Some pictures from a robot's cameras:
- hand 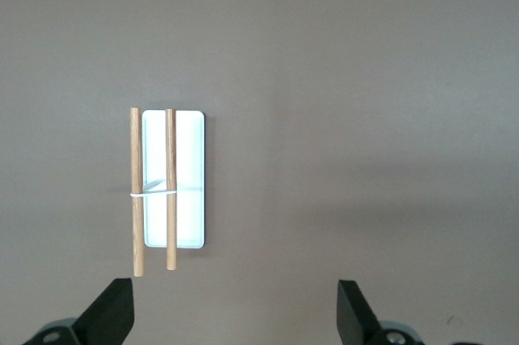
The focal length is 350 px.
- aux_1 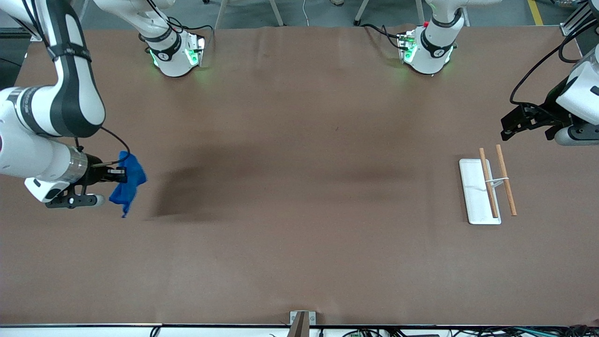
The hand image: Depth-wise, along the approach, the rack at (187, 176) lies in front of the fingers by 43.6 cm.
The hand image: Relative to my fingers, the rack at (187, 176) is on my left.
